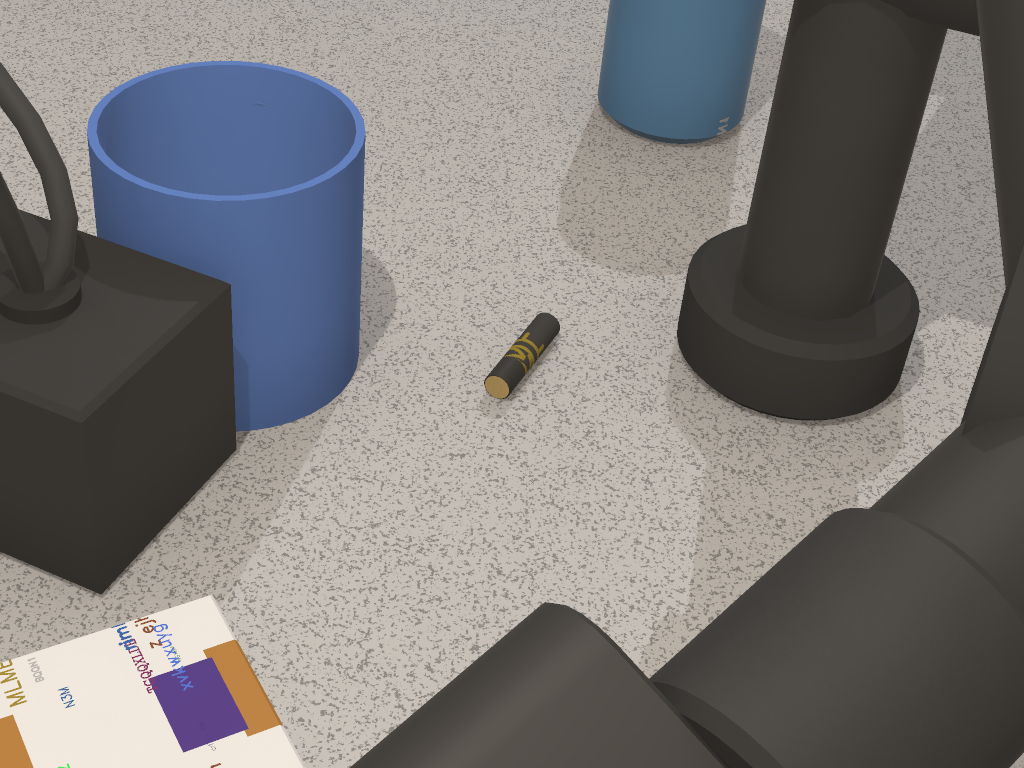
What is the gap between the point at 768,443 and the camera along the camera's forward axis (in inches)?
22.08

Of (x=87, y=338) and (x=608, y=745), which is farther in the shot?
(x=87, y=338)

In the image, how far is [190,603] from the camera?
374 mm

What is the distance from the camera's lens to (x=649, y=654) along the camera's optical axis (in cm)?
47.9

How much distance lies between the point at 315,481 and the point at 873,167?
212mm

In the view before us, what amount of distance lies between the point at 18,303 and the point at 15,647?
0.329 ft

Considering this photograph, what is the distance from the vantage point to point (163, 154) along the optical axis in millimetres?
559

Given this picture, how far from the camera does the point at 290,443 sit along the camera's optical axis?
54.0 cm

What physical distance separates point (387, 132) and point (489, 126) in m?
0.047

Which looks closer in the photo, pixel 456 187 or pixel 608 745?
pixel 608 745

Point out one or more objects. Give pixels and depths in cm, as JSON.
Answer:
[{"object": "mug", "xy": [251, 237], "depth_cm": 49.3}]

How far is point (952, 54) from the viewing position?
81.3 cm

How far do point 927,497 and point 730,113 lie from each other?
1.385ft

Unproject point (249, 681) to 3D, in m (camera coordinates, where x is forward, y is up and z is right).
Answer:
(0.358, -0.067, -0.059)

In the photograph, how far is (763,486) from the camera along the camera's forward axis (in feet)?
1.781

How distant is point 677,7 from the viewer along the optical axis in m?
0.671

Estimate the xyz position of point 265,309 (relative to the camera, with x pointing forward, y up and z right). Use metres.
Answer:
(0.513, 0.024, -0.080)

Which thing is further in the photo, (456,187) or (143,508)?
(456,187)
